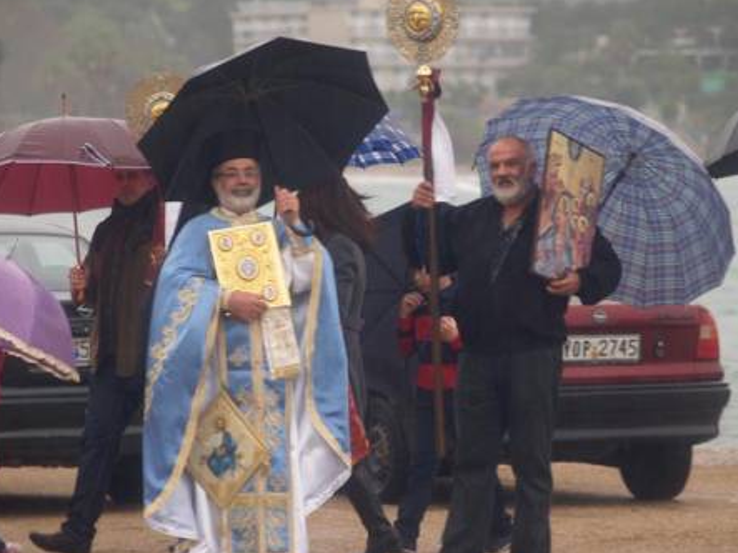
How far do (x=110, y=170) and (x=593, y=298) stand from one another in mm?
4539

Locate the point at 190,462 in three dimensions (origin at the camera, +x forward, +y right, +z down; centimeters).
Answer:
(1663, -62, 64)

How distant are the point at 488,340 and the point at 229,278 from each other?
1014 mm

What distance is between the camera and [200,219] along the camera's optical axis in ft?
55.2

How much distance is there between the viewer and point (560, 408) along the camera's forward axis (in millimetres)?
23903

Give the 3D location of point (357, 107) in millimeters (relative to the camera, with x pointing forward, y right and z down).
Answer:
(17798, -43, -625)

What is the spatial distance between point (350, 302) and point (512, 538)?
5.34ft

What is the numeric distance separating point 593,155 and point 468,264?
0.60 m

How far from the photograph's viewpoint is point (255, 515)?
54.2ft

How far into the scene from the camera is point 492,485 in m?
17.2

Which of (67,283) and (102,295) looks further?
(67,283)

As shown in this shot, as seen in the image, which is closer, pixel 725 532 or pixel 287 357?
pixel 287 357

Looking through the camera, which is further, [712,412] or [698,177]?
[712,412]

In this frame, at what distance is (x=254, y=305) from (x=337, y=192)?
209 centimetres

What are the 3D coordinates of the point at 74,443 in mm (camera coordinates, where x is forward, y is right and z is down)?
(23192, -1420, 806)

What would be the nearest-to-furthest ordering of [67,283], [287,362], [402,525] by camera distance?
[287,362] → [402,525] → [67,283]

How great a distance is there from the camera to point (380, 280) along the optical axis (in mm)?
22656

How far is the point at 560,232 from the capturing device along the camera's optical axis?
16764mm

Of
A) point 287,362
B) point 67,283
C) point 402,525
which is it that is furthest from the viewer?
point 67,283

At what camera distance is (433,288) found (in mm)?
17421

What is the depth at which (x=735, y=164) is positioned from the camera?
64.9 feet

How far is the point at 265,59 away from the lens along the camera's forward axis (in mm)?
17189

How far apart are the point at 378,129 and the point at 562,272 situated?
4914mm
